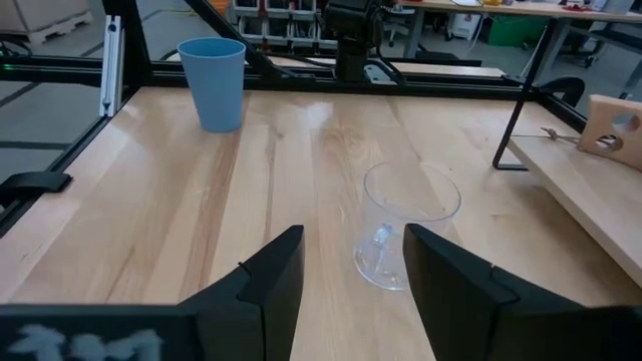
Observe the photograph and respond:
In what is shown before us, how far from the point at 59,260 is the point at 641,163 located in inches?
22.85

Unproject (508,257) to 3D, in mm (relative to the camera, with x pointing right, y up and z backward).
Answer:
(176, -71, -304)

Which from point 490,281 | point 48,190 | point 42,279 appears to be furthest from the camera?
point 48,190

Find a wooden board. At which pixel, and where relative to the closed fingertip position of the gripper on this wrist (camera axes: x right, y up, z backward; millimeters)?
[617,127], offset (316, 78, -245)

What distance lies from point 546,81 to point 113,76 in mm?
736

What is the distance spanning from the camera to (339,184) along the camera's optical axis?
37.3cm

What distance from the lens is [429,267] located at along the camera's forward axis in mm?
85

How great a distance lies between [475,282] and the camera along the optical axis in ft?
0.216

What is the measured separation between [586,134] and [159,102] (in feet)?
1.903

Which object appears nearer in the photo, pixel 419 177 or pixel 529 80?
pixel 419 177

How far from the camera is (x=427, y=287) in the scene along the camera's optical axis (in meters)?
0.086

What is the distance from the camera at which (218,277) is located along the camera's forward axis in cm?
26.4

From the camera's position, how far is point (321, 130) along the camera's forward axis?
1.533 feet

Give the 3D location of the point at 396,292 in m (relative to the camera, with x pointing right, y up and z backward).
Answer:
(0.061, -0.091, -0.266)

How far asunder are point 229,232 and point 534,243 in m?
0.300

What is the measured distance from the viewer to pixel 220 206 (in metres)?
0.329

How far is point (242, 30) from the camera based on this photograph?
1985mm

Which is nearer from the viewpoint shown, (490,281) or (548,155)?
(490,281)
